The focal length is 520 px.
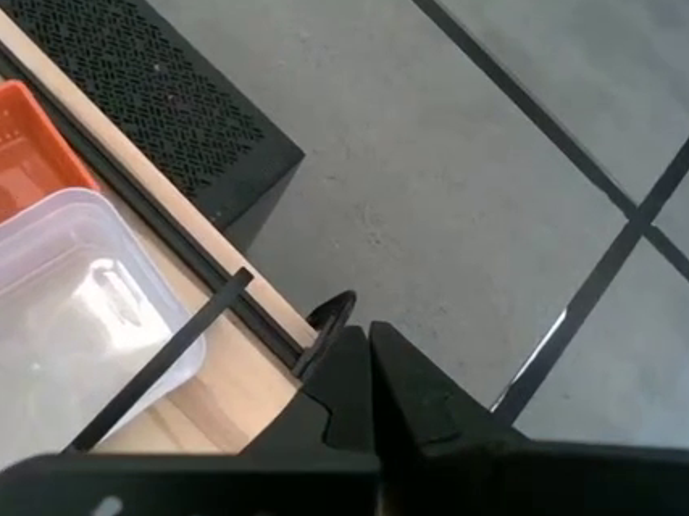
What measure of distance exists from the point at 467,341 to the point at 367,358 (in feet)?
4.930

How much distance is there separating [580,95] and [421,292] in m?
1.012

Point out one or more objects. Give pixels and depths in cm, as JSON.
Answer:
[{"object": "black grille-topped box", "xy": [141, 63], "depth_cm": 81.1}]

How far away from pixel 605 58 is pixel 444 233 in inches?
41.47

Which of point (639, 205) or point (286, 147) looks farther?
point (639, 205)

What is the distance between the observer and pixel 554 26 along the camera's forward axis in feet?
6.529

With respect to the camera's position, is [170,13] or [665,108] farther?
[665,108]

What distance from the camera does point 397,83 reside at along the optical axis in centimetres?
169.1

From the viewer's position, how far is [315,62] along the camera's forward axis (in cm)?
161.2

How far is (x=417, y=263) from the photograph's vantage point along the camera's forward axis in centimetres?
154.4

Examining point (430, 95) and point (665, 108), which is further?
point (665, 108)

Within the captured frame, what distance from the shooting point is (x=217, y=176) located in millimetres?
798

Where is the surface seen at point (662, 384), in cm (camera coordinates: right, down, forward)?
(100.2, 40.2, 171.4)

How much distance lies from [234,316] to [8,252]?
0.705ft

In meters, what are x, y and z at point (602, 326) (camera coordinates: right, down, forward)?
(0.809, 0.217, 1.698)

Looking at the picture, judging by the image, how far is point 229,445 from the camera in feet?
1.495

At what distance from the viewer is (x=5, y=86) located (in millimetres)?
360

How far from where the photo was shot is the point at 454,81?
1767mm
